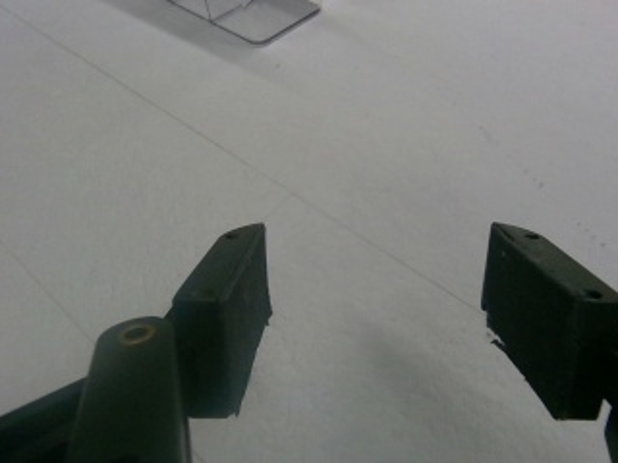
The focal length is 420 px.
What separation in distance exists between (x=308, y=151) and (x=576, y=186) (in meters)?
0.121

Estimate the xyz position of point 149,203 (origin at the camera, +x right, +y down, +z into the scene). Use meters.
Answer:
(-0.068, -0.012, 0.186)

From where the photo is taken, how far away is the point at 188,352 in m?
0.071

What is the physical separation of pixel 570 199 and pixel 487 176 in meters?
0.036

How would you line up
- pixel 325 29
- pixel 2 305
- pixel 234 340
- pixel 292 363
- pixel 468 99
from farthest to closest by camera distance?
pixel 325 29, pixel 468 99, pixel 2 305, pixel 292 363, pixel 234 340

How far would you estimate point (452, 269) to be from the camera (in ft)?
0.515

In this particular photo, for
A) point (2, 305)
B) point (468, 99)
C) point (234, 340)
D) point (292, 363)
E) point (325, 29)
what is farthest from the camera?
point (325, 29)

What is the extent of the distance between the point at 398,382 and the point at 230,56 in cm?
20.0

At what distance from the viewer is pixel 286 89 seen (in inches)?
8.85

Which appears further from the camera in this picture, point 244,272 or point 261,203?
point 261,203

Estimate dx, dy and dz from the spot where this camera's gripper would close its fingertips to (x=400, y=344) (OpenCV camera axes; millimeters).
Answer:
(15, 32, 31)

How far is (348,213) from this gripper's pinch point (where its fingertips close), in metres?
0.066

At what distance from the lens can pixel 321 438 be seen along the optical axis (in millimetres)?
128

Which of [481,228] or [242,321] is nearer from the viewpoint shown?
[242,321]

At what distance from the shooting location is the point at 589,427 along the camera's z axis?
4.80 inches

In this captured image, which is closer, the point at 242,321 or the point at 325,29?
the point at 242,321

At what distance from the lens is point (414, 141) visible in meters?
0.197

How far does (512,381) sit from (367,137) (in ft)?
0.401

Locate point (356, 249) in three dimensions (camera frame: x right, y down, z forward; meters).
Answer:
(0.019, 0.007, 0.165)

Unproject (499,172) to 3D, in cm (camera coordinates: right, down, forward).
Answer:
(8.6, -2.7, 18.3)

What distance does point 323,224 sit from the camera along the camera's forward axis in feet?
0.568

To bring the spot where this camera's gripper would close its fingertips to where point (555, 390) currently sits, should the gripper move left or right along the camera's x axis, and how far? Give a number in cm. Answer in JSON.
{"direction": "right", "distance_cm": 2.8}

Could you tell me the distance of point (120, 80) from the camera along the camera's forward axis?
0.239 meters

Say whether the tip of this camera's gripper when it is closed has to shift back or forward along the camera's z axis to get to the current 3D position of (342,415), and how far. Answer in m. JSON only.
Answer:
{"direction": "forward", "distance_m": 0.020}

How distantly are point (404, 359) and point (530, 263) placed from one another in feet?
0.238

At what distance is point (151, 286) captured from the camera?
162 mm

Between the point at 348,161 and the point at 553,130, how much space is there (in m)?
0.102
